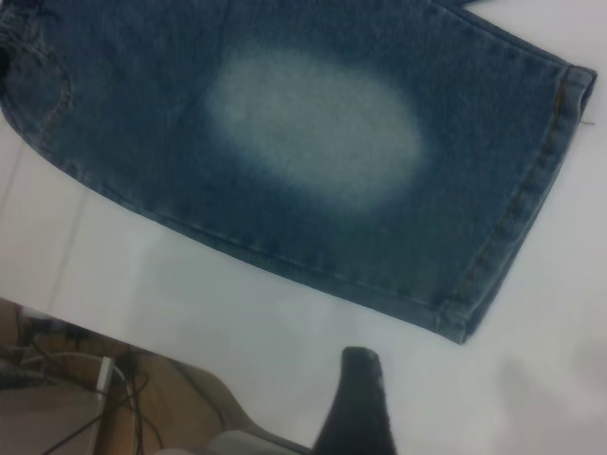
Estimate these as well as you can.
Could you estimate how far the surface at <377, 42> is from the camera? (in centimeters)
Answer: roughly 42 centimeters
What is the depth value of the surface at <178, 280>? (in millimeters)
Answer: roughly 450 millimeters
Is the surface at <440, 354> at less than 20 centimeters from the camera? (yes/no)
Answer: no
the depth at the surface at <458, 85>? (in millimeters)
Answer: roughly 399 millimeters
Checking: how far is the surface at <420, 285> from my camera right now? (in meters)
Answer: roughly 0.39 meters
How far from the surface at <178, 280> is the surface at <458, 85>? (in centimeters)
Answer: roughly 25 centimeters
